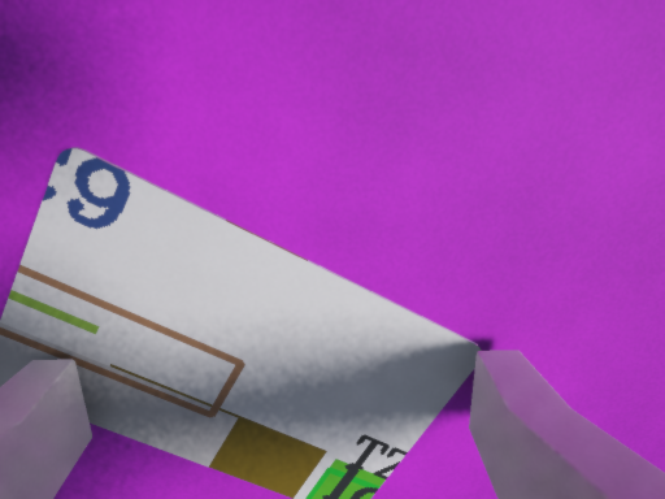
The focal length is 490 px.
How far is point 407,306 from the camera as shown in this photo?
0.094 metres

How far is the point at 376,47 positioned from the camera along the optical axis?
76 millimetres

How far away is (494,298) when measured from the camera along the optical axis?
0.307ft

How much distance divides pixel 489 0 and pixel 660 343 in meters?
0.076

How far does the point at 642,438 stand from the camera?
10.9 cm

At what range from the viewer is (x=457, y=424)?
0.346 ft

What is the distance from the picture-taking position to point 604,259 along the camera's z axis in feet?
0.299

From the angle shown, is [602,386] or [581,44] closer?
[581,44]

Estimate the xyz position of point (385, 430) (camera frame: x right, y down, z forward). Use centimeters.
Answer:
(1.1, 3.9, 10.4)

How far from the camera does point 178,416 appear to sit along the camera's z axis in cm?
10.1

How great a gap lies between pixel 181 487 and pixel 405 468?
0.051m

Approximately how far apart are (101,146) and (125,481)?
0.246ft

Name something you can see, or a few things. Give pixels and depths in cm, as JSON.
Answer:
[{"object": "card", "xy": [222, 339], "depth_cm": 9.4}]

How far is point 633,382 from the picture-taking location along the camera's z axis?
0.103 m

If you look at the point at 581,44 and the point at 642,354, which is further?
the point at 642,354

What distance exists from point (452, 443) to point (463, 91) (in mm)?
75

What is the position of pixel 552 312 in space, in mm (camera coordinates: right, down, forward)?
(43, 12, 95)
